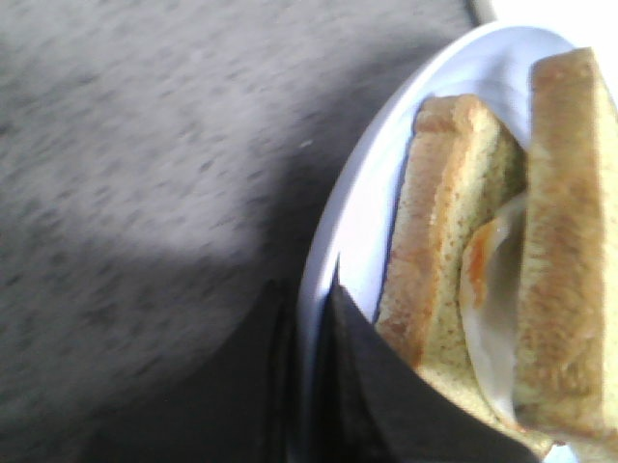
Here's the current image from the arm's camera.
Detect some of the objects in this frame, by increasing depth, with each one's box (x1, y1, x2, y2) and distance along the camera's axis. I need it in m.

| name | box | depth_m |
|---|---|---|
| toasted bread slice | [515, 48, 618, 462] | 0.115 |
| toasted bread slice | [377, 95, 552, 456] | 0.148 |
| white plate | [297, 22, 575, 454] | 0.175 |

